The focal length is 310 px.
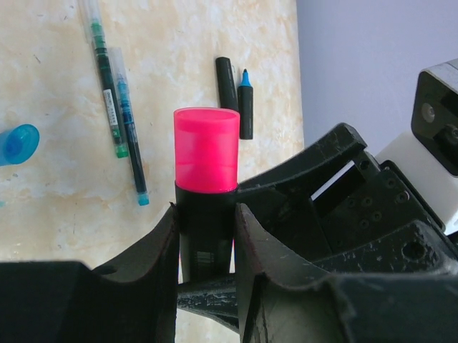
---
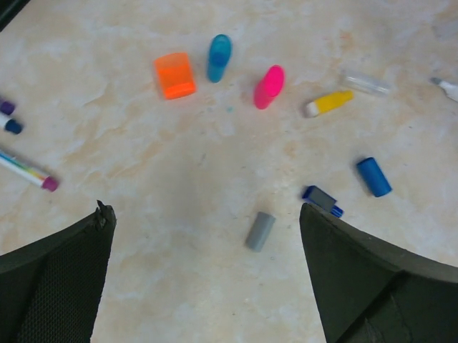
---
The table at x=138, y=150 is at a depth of 9 inches.
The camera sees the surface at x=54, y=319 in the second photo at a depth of 3 inches.
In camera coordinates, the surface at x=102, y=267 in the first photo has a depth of 3 inches.
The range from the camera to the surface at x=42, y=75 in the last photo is 9 inches.
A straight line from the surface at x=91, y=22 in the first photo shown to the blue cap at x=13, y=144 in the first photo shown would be 5 inches long.
